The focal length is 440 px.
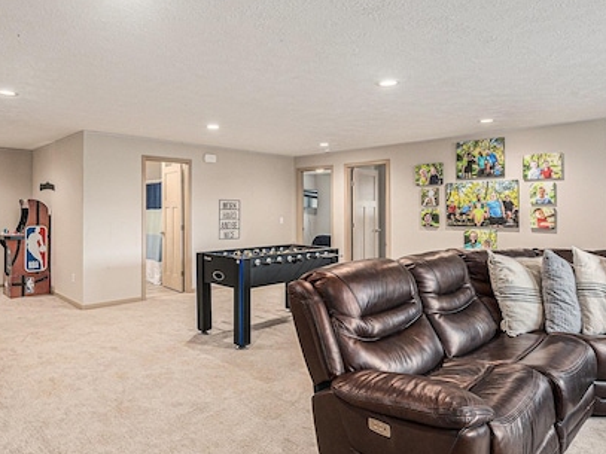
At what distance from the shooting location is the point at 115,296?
19.4ft

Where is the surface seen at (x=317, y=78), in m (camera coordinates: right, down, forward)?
(0.11, -1.18, 3.44)

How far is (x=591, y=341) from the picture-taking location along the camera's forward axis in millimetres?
3002

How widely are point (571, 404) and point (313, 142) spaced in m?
4.96

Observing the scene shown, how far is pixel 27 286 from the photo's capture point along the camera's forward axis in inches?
248

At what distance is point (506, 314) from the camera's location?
3.27 metres

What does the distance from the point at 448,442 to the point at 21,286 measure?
659 cm

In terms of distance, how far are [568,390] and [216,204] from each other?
571cm

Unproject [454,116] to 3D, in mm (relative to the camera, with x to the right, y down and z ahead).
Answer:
(1667, -1234, 5007)

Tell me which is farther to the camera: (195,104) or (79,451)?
(195,104)

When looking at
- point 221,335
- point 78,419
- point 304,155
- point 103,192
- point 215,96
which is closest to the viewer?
point 78,419

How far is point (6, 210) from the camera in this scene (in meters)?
7.13

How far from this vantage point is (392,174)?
7078 mm

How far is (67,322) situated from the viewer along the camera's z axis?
500 centimetres

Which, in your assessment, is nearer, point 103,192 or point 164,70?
point 164,70

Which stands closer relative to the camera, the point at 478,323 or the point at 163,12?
the point at 163,12

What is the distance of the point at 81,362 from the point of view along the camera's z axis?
3.74 metres

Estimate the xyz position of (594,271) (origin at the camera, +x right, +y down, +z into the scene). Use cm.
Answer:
(206, 31, 335)

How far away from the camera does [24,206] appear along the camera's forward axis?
21.1ft

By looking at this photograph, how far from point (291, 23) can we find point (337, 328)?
1652 mm

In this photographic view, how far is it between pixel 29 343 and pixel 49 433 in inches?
80.9

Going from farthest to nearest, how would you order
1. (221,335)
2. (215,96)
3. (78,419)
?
1. (221,335)
2. (215,96)
3. (78,419)

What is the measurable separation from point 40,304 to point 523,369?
233 inches
